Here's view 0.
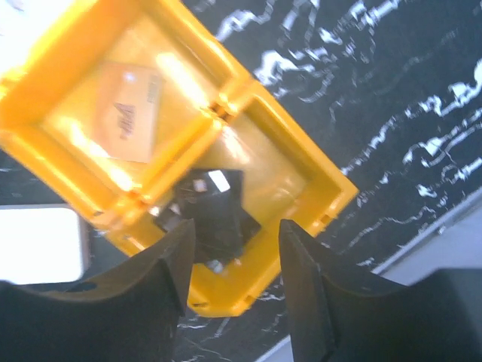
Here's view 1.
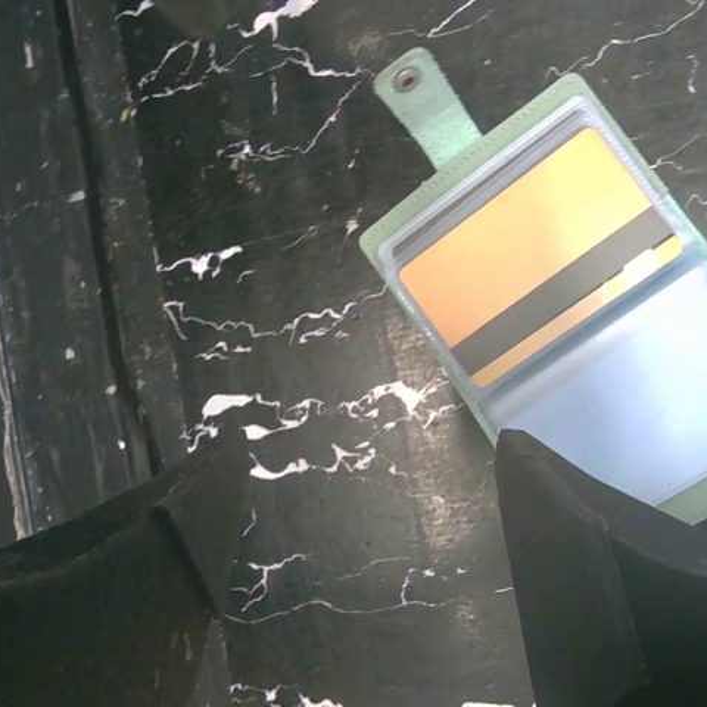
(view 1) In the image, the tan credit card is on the right.
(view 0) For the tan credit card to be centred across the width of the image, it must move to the right.
